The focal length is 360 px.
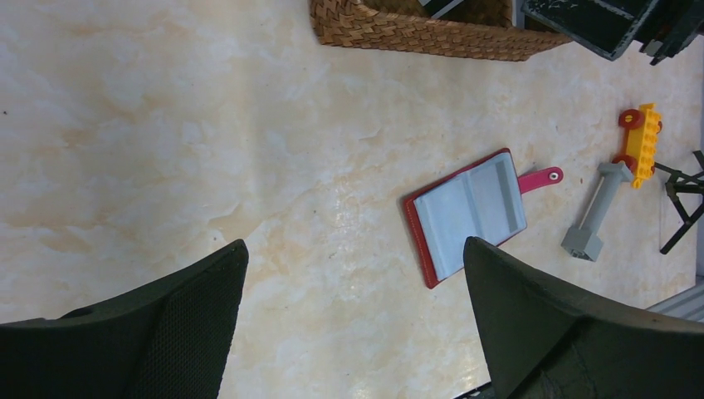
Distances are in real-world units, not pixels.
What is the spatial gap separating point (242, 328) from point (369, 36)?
0.267 metres

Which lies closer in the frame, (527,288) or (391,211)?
(527,288)

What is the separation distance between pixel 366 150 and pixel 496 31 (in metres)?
0.150

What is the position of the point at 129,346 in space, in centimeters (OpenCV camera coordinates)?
(-4.6, 2.9, 7.1)

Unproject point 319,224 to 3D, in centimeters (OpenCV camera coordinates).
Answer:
(-3.5, 2.3, 32.7)

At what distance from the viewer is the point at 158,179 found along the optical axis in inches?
10.55

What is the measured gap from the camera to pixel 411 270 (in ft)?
1.230

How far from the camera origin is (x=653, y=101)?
0.547m

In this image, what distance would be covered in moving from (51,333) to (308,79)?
0.285m

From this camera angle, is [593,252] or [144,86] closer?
[144,86]

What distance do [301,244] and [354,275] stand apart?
62 millimetres

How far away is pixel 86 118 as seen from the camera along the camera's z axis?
0.807ft

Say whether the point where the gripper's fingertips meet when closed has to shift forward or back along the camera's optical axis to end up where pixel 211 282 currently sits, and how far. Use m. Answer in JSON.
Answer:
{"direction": "back", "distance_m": 0.040}

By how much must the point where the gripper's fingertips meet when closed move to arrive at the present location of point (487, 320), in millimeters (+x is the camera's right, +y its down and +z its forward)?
(44, 21, -29)

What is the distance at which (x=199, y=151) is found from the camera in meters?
0.278

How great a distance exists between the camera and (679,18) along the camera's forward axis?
21.0 cm

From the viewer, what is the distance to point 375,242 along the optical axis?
0.353 m

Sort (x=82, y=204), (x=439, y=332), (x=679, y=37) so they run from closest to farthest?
(x=679, y=37) < (x=82, y=204) < (x=439, y=332)

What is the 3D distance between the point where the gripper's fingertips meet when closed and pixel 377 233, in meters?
0.205

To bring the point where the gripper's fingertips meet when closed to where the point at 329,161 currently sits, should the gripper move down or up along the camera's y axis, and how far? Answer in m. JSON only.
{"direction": "up", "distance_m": 0.054}

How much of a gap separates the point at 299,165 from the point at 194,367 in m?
0.228

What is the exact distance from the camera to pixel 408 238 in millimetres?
369

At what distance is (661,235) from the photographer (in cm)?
58.6

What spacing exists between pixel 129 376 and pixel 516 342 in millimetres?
95

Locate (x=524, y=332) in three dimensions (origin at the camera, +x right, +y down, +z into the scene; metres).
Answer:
(0.044, 0.036, 0.095)

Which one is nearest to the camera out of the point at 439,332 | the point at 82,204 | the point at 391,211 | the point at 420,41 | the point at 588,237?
the point at 82,204
